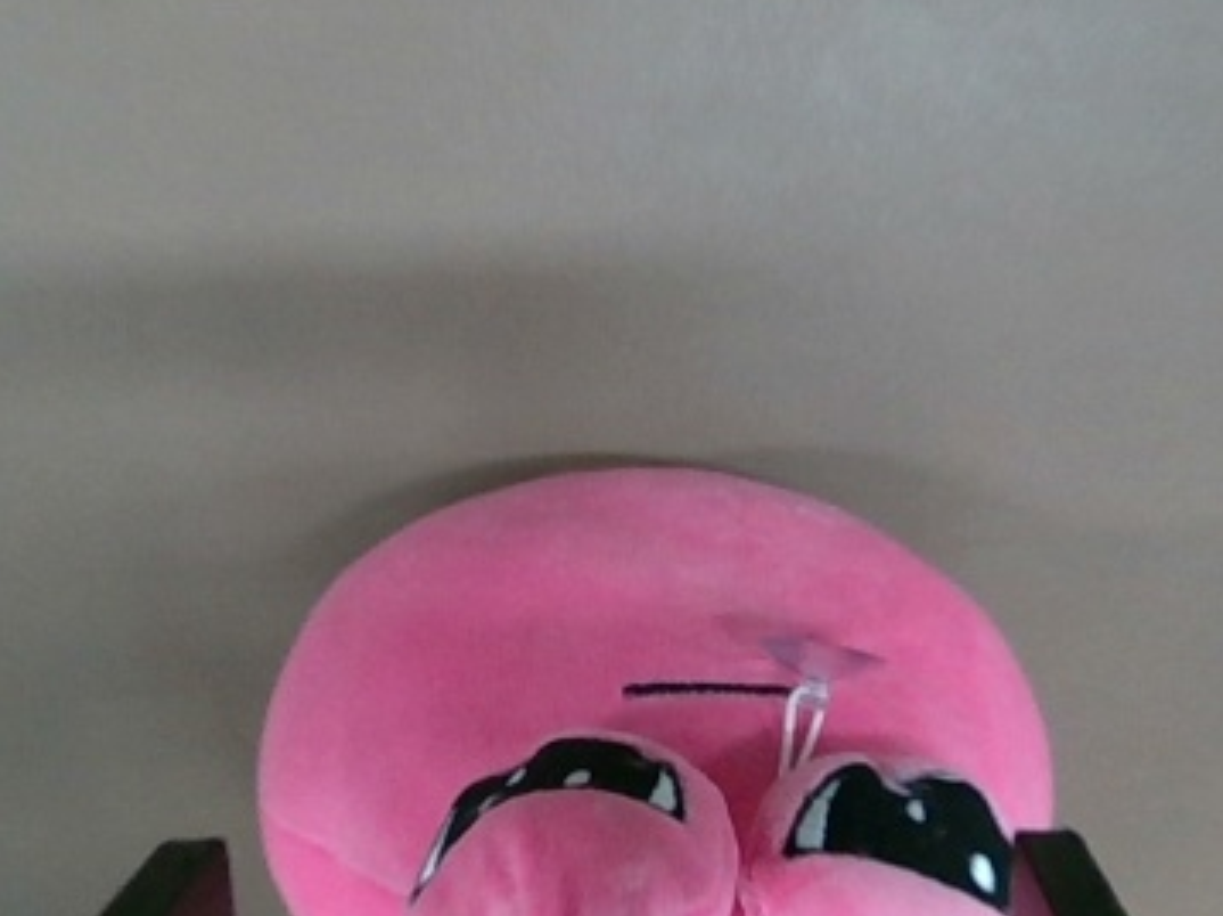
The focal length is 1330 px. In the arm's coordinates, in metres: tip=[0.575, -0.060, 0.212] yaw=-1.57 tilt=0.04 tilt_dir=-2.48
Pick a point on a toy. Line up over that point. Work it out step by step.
Toy: pixel (654, 869)
Where the gripper would land: (643, 572)
Gap right in the image ≈ 0.003 m
Gap up in the image ≈ -0.028 m
Image right, in the arm's axes = (cos(yaw), sin(yaw)) = (cos(-1.57), sin(-1.57)) = (0.001, -1.000)
Image up, in the arm's axes = (-sin(yaw), cos(yaw)) = (1.000, 0.001)
Move = gap right × image right + gap up × image up = 0.003 × (0.001, -1.000) + (-0.028) × (1.000, 0.001) = (-0.028, -0.003) m
Goal = tip + move = (0.575, -0.060) + (-0.028, -0.003) = (0.547, -0.063) m
Length of the move = √((-0.028)² + (-0.003)²) = 0.028 m
Lined up to begin with (within 0.02 m)? 0.028 ≥ 0.02, so no
